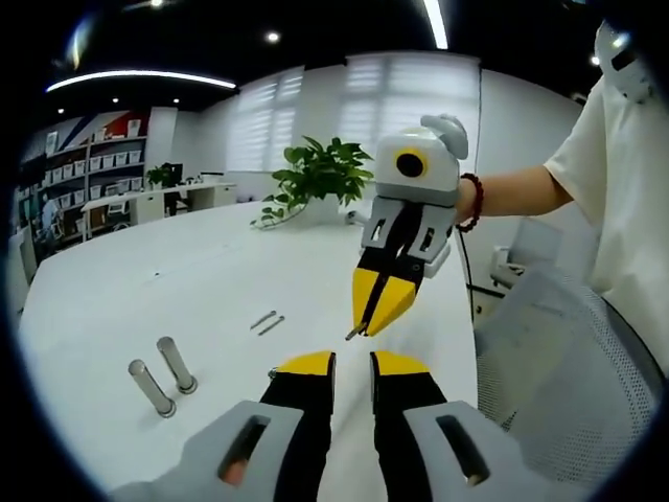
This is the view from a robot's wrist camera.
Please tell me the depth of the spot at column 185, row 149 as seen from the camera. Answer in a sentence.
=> In camera coordinates, the spot at column 185, row 149 has a depth of 374 cm.
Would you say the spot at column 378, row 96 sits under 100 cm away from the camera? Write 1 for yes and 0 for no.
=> 0
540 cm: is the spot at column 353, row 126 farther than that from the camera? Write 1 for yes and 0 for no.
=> 0
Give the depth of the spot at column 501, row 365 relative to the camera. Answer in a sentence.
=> The depth of the spot at column 501, row 365 is 22 cm.
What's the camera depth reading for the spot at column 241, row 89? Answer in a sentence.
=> The spot at column 241, row 89 sits 305 cm from the camera.
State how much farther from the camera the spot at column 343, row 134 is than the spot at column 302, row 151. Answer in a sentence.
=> Seen from the camera, the spot at column 343, row 134 lies further off than the spot at column 302, row 151 by about 163 cm.
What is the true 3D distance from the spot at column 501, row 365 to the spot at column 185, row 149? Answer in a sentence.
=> The segment joining the spot at column 501, row 365 and the spot at column 185, row 149 has a length of 605 cm.
